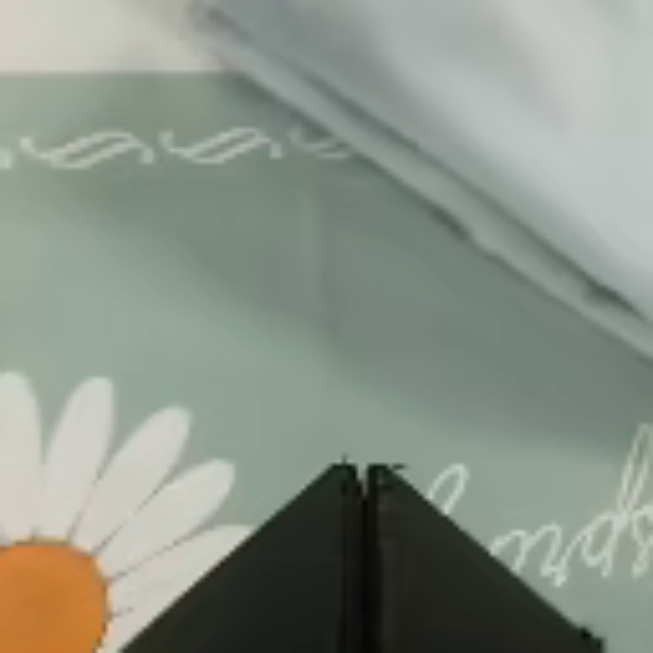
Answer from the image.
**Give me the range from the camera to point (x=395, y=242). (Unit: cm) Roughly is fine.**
34 centimeters

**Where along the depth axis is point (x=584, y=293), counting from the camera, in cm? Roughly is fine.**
36 centimeters

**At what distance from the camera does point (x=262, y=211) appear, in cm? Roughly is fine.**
32 centimeters

